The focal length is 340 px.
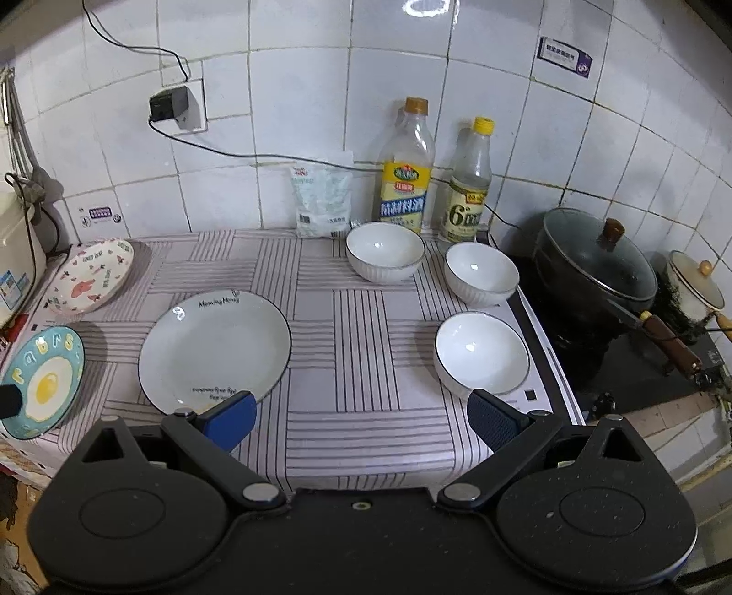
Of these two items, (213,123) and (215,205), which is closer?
(213,123)

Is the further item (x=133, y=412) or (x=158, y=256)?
(x=158, y=256)

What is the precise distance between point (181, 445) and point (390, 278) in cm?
43.6

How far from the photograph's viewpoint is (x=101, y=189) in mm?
516

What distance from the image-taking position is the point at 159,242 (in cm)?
58.9

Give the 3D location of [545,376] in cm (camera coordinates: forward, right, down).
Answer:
(41.8, 26.0, 8.7)

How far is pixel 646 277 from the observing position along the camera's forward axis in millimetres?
440

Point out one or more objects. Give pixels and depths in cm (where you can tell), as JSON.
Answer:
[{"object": "blue egg plate", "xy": [44, 380]}, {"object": "cable", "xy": [275, 156]}, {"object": "white bag", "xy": [323, 199], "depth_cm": 54.5}, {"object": "pink rabbit plate", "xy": [92, 275], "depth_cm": 51.9}, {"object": "white plate", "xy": [215, 348], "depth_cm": 42.1}, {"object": "black lidded pot", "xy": [595, 266], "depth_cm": 50.7}]

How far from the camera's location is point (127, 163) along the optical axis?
1.612 ft

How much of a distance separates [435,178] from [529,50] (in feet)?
1.01

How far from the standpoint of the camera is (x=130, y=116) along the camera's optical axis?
0.43 meters

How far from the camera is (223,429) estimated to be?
106 mm

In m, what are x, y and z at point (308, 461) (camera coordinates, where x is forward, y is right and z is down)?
(0.330, -0.053, 0.153)

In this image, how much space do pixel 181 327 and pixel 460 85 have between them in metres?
0.58

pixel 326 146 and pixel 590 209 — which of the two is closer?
pixel 326 146

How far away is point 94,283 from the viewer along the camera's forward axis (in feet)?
1.65

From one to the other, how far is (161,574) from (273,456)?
32.6 centimetres

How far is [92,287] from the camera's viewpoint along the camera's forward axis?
0.50m
